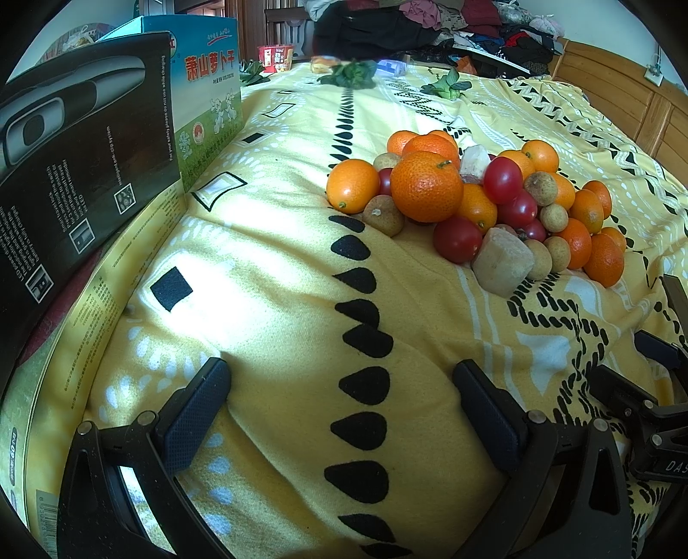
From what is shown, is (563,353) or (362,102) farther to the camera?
(362,102)

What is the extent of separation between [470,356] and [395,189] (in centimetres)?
9.0

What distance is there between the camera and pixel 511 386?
0.092m

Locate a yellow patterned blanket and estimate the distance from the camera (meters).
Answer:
[280,301], 0.104 meters

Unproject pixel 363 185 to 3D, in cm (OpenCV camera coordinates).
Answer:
(1.2, -6.1, 15.0)

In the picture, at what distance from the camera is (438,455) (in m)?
0.071

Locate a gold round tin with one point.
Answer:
[86,310]

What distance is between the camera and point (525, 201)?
13.5 cm

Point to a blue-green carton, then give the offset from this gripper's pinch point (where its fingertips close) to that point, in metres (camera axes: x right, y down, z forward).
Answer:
(209, 99), offset (-0.123, -0.207, 0.044)

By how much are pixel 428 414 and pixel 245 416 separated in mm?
64

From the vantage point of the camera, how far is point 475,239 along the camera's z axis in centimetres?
13.1

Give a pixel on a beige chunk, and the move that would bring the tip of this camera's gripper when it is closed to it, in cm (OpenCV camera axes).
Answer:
(503, 261), offset (8.3, -4.8, -1.1)

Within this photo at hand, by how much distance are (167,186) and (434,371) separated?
173 millimetres

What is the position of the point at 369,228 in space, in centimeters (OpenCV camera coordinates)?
(1.3, -3.0, 13.4)

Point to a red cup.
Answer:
(275, 58)

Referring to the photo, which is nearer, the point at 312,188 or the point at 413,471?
the point at 413,471

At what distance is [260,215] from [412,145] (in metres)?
0.108

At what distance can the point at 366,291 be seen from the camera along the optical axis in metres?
0.110

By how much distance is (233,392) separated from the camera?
0.085 metres

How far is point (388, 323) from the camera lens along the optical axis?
103mm

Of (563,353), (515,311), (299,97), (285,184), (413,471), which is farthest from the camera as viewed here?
(299,97)

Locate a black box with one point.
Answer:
[82,164]

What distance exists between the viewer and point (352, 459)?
7.0 centimetres
